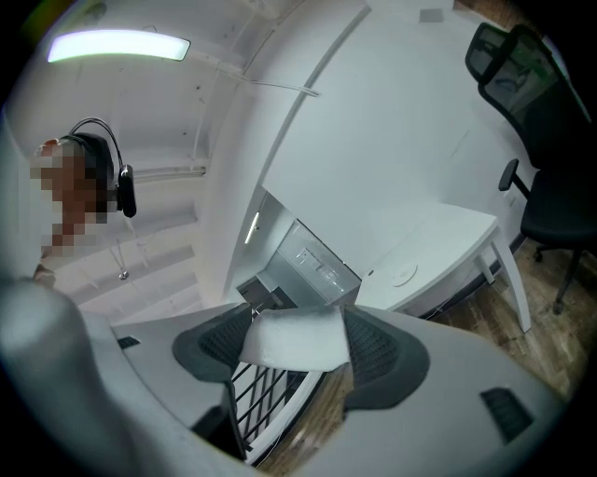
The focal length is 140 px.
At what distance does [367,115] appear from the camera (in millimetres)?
796

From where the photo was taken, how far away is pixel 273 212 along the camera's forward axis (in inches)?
156.83

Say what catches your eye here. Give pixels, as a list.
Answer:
- small white block (295, 336)

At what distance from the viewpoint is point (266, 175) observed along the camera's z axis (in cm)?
146.3

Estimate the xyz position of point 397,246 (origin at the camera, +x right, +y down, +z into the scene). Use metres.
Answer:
(0.763, 0.074, 0.941)

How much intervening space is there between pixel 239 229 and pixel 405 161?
201.7cm

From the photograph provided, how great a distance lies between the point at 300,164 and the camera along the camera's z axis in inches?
47.76

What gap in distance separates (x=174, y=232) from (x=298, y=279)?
12.342 ft

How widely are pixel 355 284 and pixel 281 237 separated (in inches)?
101.43

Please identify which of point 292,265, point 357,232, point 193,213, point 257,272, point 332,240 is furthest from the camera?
point 257,272

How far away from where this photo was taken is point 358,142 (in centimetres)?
90.1

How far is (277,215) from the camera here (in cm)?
402.4

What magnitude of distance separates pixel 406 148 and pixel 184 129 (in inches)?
101.40

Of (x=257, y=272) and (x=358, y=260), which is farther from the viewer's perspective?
(x=257, y=272)

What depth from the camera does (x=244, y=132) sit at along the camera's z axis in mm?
1392

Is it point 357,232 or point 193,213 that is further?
point 193,213

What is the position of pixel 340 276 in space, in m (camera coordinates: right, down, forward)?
(1.180, 1.102, 3.754)

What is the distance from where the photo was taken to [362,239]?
111.9cm
